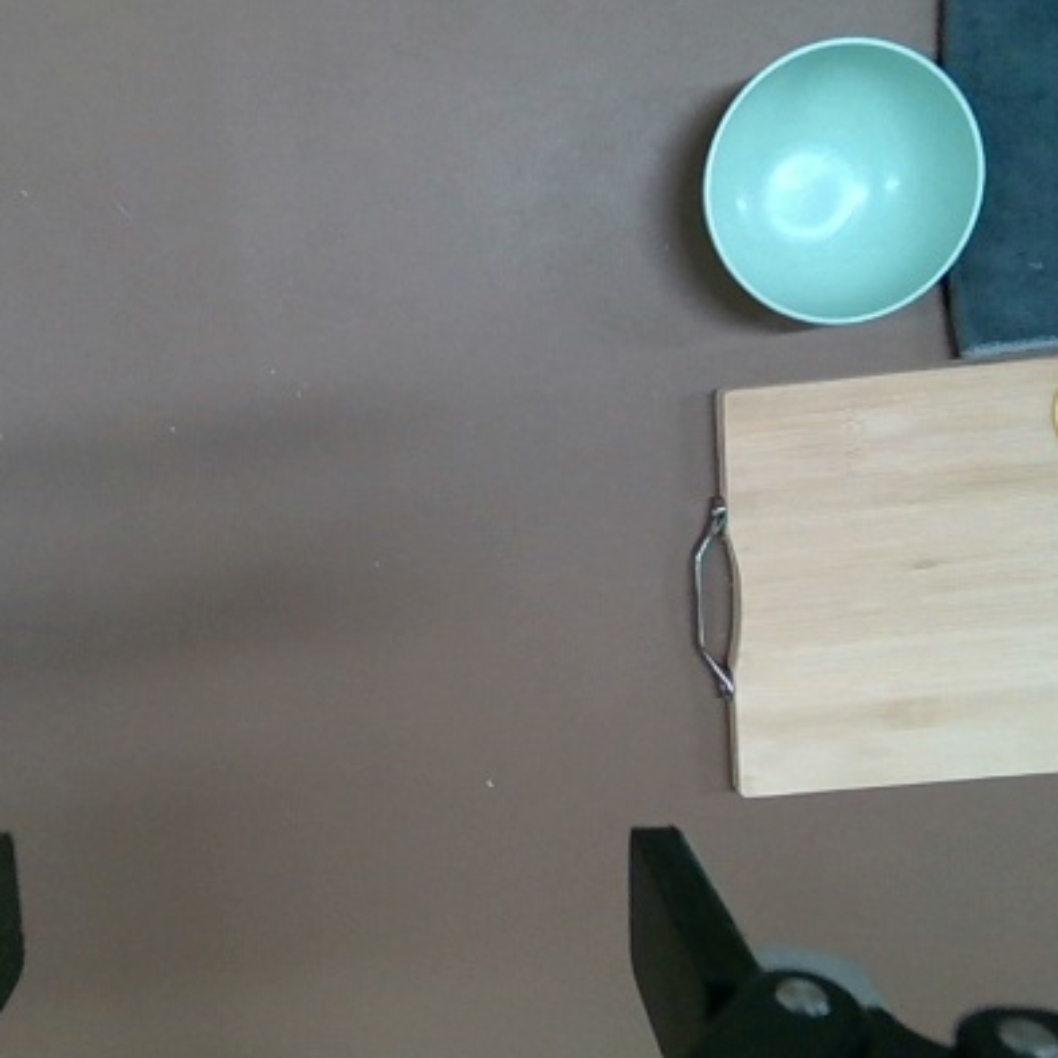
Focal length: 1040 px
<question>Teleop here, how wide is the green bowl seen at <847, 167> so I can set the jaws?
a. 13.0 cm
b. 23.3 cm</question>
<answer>a</answer>
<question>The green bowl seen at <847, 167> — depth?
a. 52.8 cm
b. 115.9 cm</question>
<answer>a</answer>
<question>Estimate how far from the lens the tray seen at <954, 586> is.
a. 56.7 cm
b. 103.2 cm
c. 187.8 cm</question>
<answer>a</answer>
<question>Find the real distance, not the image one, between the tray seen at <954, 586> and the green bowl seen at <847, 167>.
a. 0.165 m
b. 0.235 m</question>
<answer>b</answer>
